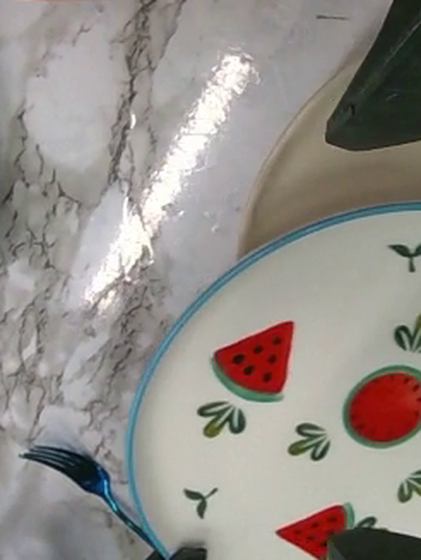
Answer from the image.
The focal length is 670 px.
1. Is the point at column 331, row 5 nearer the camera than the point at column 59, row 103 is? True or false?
True.
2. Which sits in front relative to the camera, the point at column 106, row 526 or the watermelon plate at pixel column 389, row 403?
The watermelon plate at pixel column 389, row 403.
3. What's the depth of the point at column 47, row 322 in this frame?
375 mm.
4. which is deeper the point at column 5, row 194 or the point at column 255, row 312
The point at column 5, row 194.
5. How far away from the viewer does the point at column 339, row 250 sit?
240 mm.
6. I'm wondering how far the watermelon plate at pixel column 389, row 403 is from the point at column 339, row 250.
76 mm.
